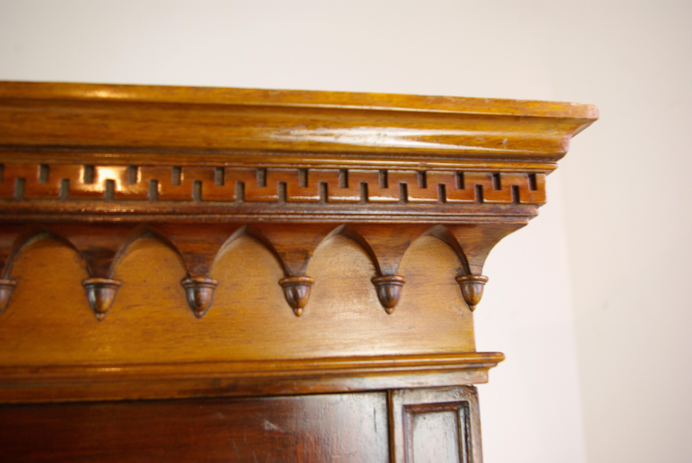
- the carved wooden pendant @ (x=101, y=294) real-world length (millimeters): 28
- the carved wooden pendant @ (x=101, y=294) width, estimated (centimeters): 2
